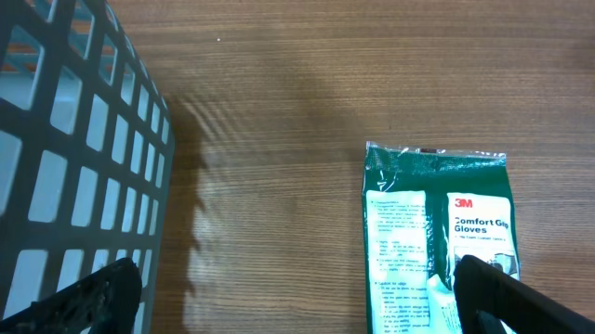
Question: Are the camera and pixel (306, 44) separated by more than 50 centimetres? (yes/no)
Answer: no

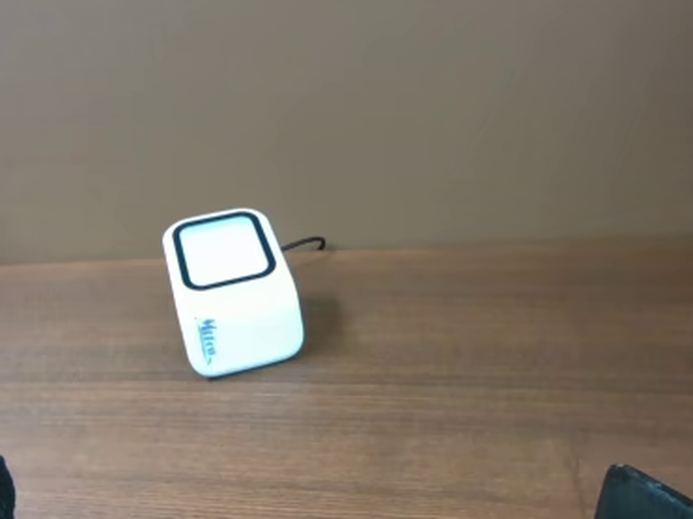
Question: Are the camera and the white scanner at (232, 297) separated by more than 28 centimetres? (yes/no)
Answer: yes

